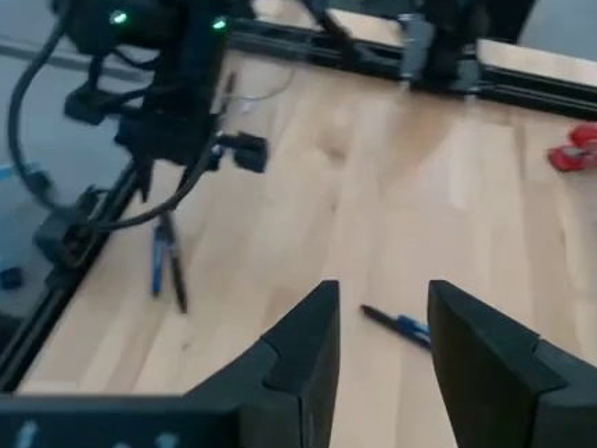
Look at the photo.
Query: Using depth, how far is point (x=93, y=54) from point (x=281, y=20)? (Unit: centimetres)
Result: 48.9 cm
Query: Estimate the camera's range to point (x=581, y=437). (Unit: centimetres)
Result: 4.7 cm
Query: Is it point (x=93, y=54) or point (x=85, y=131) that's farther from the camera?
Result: point (x=85, y=131)
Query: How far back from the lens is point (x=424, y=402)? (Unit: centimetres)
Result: 40.9 cm
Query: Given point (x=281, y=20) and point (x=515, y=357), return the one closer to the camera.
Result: point (x=515, y=357)
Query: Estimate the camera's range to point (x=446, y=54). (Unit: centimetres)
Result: 65.8 cm
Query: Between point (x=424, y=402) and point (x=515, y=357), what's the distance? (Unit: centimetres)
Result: 38.2 cm
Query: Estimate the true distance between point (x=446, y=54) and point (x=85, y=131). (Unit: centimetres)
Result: 146.3 cm
